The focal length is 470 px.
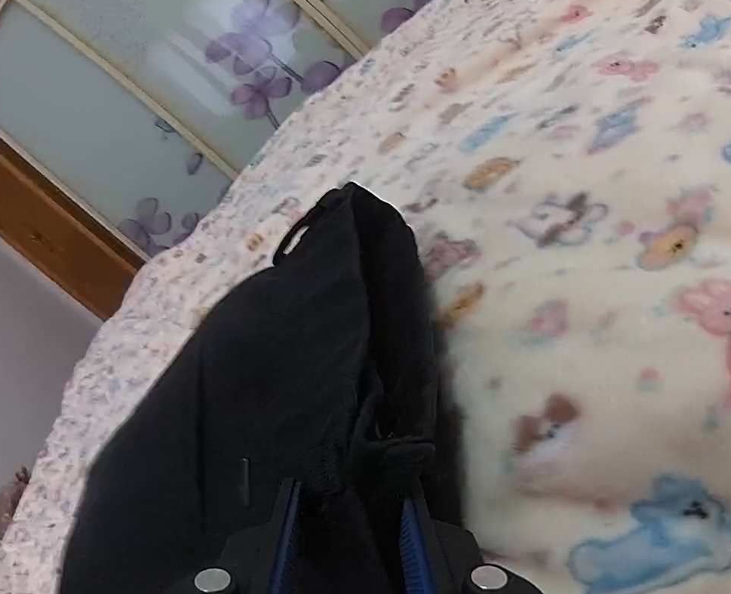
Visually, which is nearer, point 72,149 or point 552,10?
point 552,10

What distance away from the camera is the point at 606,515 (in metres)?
0.09

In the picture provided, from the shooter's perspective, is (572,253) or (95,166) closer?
(572,253)

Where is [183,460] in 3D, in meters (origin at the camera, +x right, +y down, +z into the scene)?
(-0.087, 0.075, 0.199)

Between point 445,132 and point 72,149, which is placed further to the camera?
point 72,149

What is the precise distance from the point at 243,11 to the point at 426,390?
88.08 inches

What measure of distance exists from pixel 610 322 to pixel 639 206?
6.2 centimetres

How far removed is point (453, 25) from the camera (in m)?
0.74

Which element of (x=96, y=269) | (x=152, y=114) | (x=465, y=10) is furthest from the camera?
(x=96, y=269)

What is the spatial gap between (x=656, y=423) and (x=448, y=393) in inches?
3.18

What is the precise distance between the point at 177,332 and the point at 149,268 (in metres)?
0.84

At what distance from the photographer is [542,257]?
179mm

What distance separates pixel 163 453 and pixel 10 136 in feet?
9.11

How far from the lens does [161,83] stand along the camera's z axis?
1.96 metres

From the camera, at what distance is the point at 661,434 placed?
9.2 cm

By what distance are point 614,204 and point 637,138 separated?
48mm

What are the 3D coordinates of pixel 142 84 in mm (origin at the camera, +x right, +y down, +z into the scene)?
(-1073, -1097, 1953)

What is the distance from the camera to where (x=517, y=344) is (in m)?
0.15

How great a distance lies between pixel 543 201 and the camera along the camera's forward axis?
0.20 meters

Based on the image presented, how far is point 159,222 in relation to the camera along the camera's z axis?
2.36m

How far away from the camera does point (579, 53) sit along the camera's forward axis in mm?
292

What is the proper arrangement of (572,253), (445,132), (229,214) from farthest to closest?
1. (229,214)
2. (445,132)
3. (572,253)

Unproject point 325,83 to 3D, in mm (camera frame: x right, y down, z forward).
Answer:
(-177, -1013, 2028)
